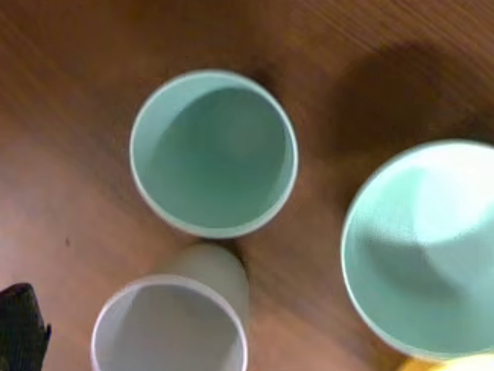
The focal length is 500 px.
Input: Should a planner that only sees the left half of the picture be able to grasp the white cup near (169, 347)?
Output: yes
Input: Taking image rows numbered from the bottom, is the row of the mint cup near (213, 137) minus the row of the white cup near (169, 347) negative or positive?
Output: positive
